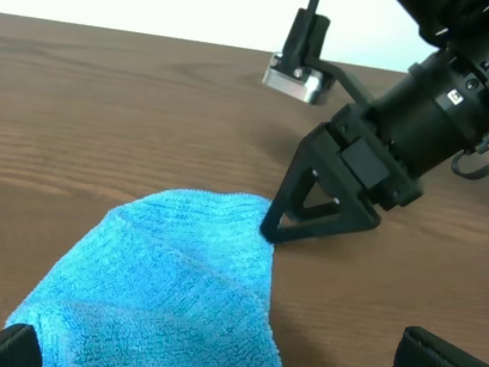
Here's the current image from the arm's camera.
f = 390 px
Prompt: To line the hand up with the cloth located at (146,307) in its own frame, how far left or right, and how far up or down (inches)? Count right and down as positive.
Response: -1.5, 2.9

